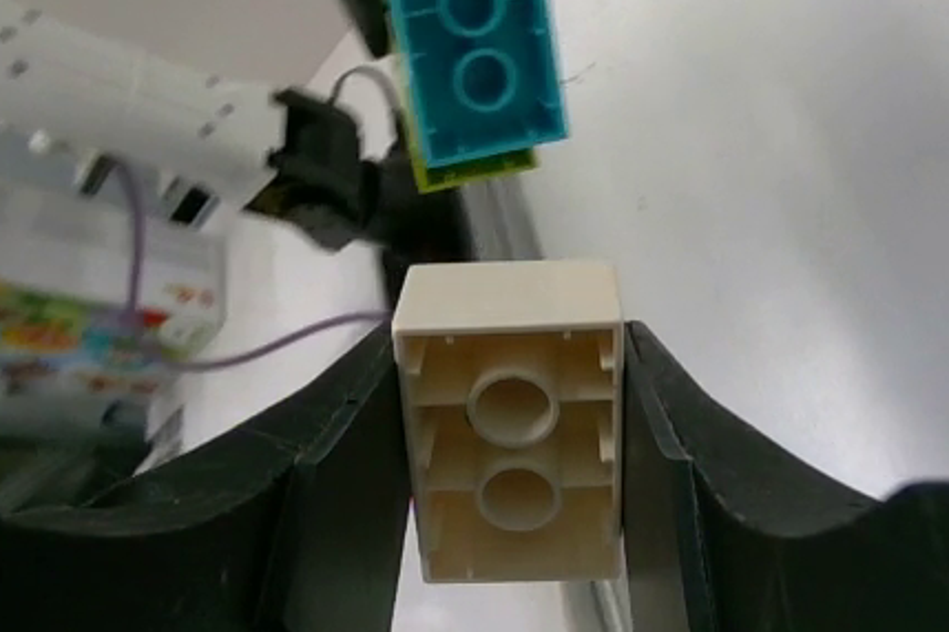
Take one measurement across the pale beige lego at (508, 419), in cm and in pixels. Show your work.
Real span ≈ 4.8 cm
Opposite edges: (508, 264), (508, 580)
Span in the image = 580 - 264 = 316 px
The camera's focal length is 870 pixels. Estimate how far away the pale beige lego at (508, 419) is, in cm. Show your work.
Distance = focal length · real span / span in the image = 870 · 4.8 / 316 = 13.2 cm
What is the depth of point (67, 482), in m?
2.782
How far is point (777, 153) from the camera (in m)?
0.442
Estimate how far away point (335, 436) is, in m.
0.091
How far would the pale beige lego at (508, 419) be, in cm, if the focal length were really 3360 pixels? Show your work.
Distance = focal length · real span / span in the image = 3360 · 4.8 / 316 = 51.0 cm
